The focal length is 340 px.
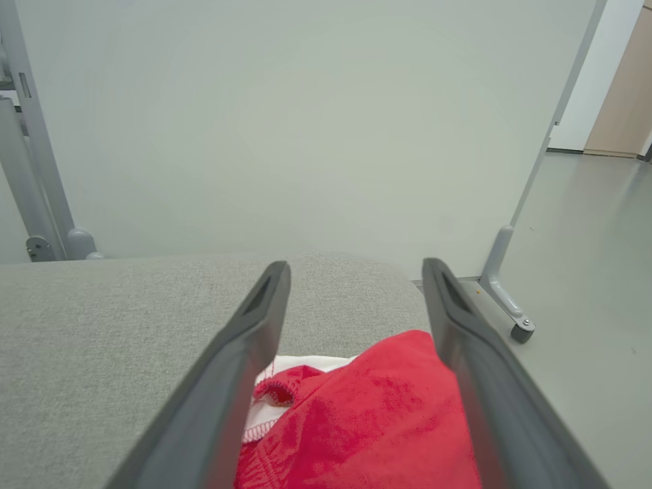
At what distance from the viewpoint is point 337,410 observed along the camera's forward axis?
6.86 inches

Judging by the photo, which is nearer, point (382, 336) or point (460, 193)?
point (382, 336)

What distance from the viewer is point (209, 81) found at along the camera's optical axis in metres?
0.545

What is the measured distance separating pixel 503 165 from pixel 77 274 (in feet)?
2.603

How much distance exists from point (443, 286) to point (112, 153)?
635mm

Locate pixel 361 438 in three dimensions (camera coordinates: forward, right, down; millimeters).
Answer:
(166, 18, 97)

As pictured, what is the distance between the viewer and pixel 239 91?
561mm

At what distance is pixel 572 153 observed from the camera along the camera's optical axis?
3.007 metres

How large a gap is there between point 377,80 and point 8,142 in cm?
60.4

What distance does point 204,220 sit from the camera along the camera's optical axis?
662mm

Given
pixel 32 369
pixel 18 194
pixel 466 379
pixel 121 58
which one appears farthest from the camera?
pixel 18 194

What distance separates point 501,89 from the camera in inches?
25.65

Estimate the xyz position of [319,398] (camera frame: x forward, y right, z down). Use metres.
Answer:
(0.176, -0.003, 0.081)

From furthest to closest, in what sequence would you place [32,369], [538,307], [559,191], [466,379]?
[559,191]
[538,307]
[32,369]
[466,379]

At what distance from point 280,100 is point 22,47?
0.373m

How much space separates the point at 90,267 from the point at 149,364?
168 mm

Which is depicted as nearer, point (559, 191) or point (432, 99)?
point (432, 99)

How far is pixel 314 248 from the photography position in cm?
74.5

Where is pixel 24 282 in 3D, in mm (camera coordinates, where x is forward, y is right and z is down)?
(307, -272, 34)

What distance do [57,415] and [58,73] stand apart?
1.714 ft

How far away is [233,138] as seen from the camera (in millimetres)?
597

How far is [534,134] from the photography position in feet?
2.387

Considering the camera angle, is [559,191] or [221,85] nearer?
[221,85]
